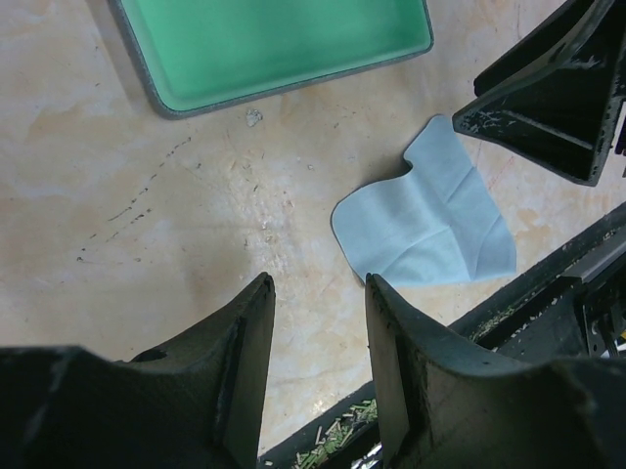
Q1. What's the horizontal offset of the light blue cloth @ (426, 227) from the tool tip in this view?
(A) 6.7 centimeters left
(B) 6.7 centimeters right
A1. B

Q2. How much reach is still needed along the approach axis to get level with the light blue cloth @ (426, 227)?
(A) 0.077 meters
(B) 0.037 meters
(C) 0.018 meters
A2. A

